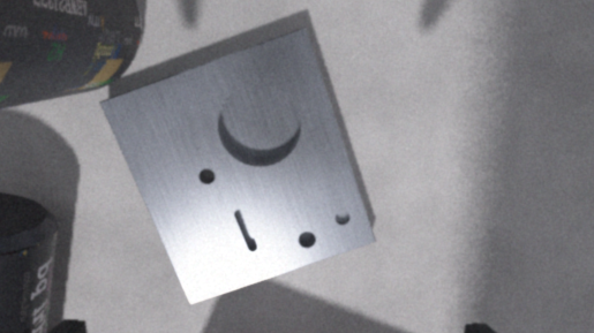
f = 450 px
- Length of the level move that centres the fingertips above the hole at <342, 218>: 3 centimetres
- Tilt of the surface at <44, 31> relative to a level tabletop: 90 degrees
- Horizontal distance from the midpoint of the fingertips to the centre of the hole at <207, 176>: 3 centimetres
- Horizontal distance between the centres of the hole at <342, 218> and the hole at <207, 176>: 6 centimetres
